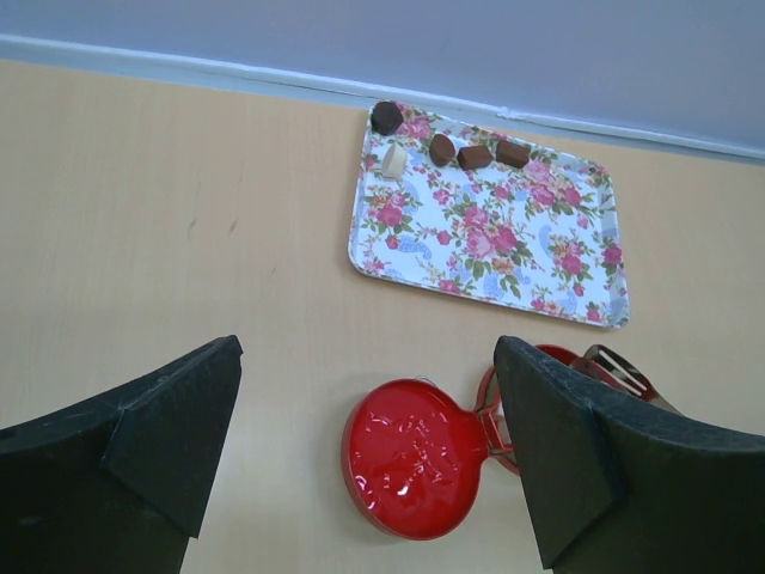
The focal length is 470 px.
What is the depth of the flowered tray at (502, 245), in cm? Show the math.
Actual size ≈ 29.3 cm
Edge pixels: (357, 184), (621, 242)
Size in the image = √((621 - 357)² + (242 - 184)²) = 270 px
Depth = focal length × actual size / size in the image = 470 × 29.3 / 270 = 51.0 cm
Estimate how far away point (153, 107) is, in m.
0.43
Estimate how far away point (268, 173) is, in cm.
43.3
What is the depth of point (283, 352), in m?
0.37
